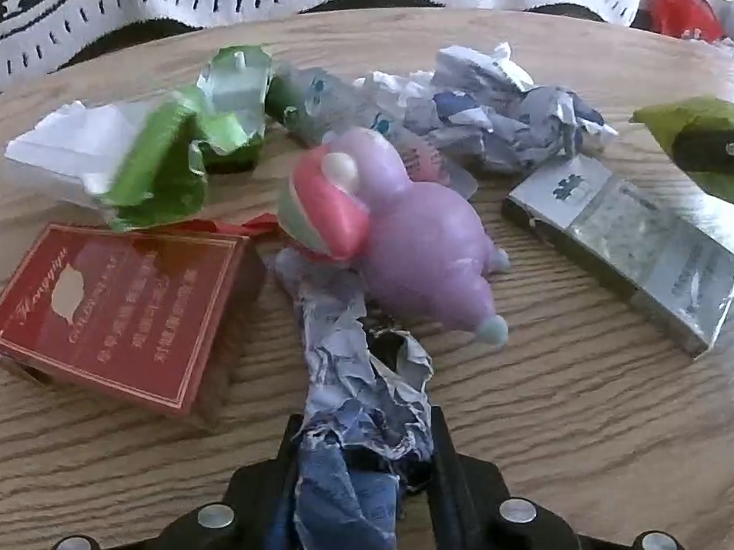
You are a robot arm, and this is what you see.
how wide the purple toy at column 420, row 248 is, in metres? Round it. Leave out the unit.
0.04
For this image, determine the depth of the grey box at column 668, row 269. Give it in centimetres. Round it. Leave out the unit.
16
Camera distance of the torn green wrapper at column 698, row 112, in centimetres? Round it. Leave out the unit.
16
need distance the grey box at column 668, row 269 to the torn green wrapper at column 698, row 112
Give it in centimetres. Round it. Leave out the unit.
8
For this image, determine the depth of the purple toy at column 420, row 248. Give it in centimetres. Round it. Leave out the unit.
12
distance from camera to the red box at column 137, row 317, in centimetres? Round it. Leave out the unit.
13
